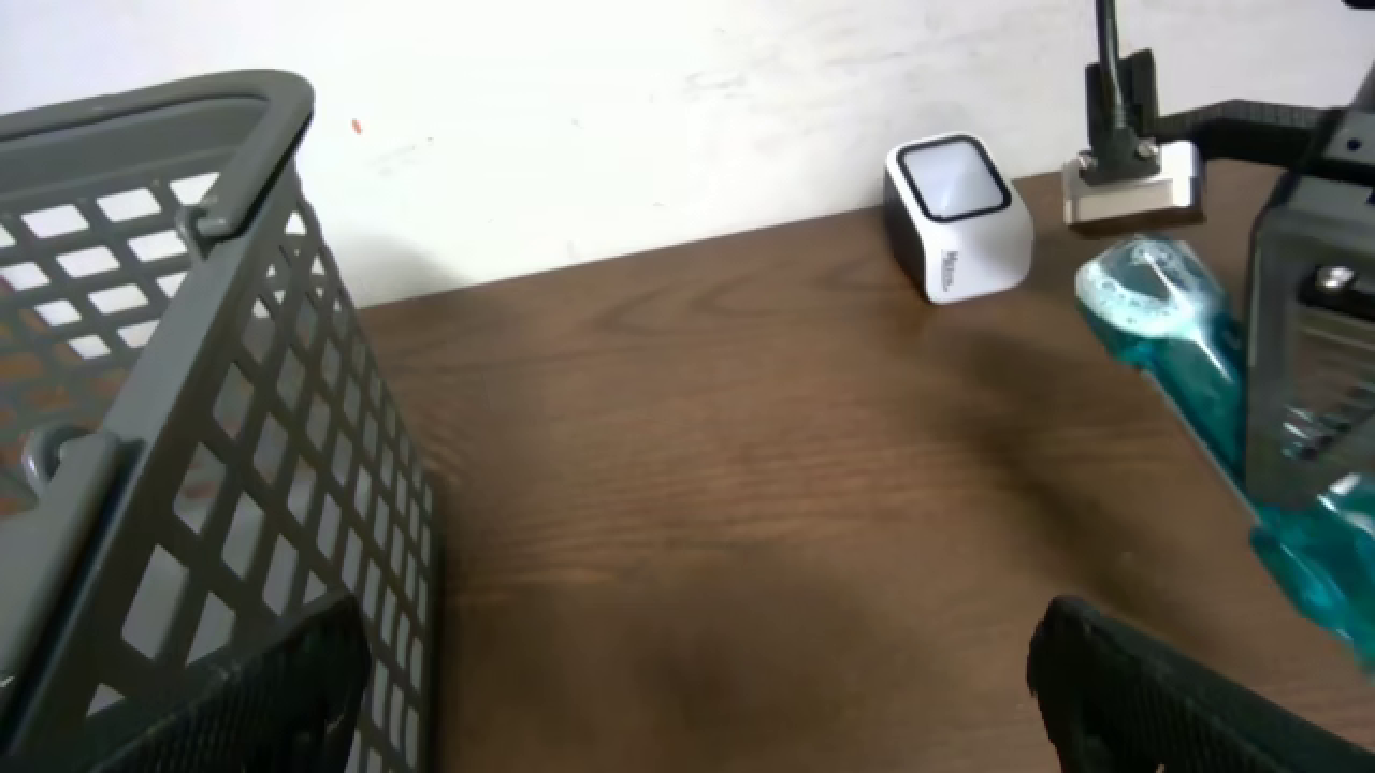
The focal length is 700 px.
The small white box scanner at <957, 217> width? (Unit: inches)
Answer:
4.0 in
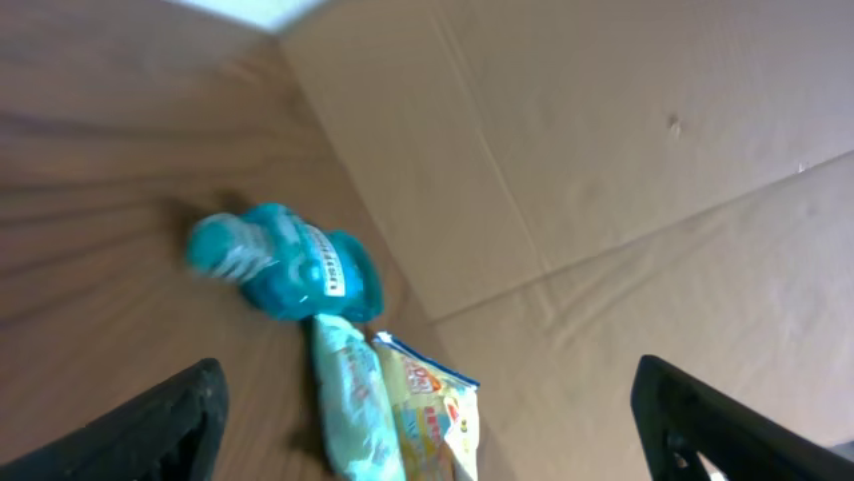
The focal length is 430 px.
The bottle at <300, 267> width? (Unit: inches)
Answer:
2.6 in
